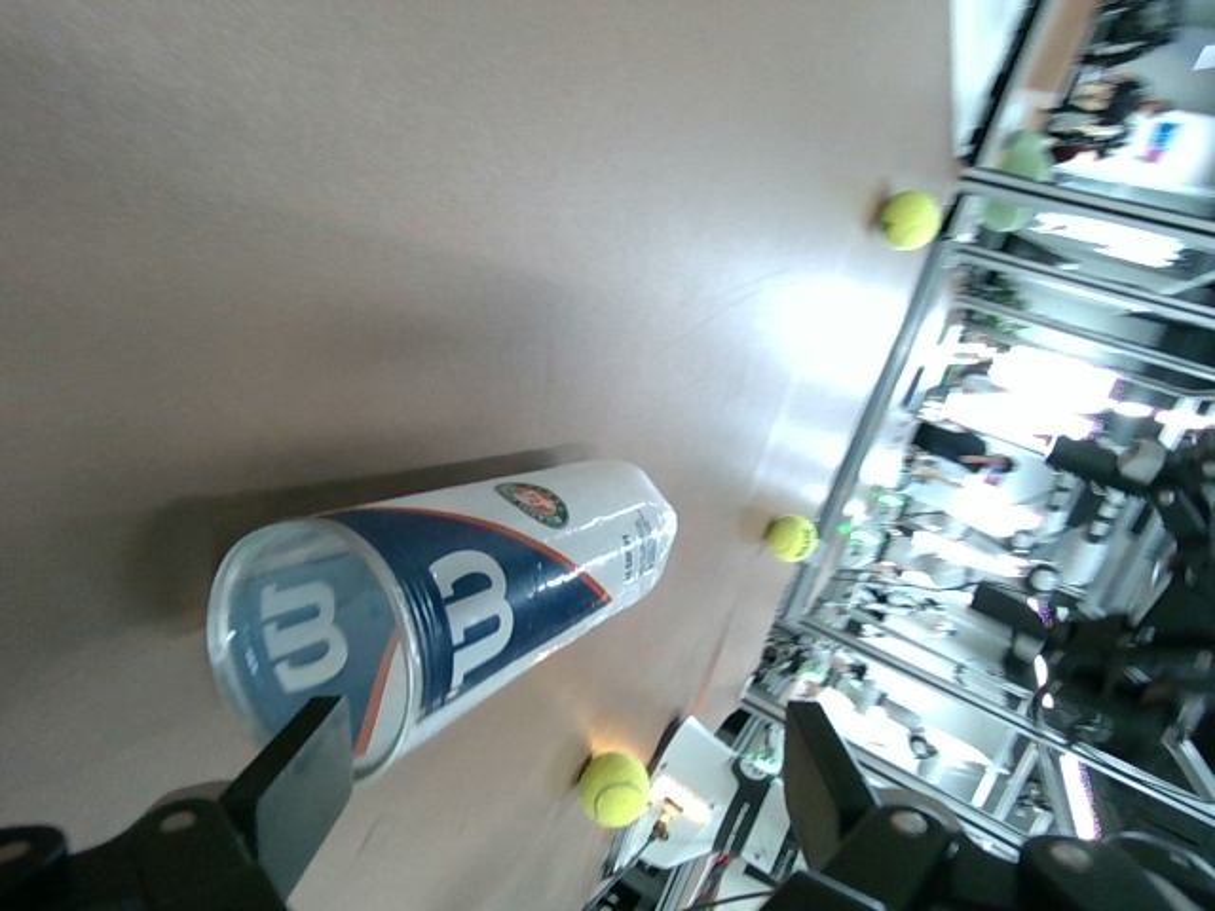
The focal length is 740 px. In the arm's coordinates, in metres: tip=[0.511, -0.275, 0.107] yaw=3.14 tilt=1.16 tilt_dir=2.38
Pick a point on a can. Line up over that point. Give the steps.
Can: pixel (458, 615)
Spot straight below the gripper: (356, 618)
Offset right in the image ≈ 0.021 m
Offset up in the image ≈ -0.015 m
Image right, in the arm's axes = (cos(yaw), sin(yaw)) = (cos(3.14), sin(3.14)) = (-1.000, 0.002)
Image up, in the arm's axes = (-sin(yaw), cos(yaw)) = (-0.002, -1.000)
Move = offset right · image right + offset up · image up = 0.021 · (-1.000, 0.002) + (-0.015) · (-0.002, -1.000) = (-0.021, 0.015) m
Goal = tip + move = (0.511, -0.275) + (-0.021, 0.015) = (0.490, -0.260) m
Length of the move = √((-0.021)² + 0.015²) = 0.026 m
Lined up to begin with (within 0.02 m)? 0.026 ≥ 0.02, so no
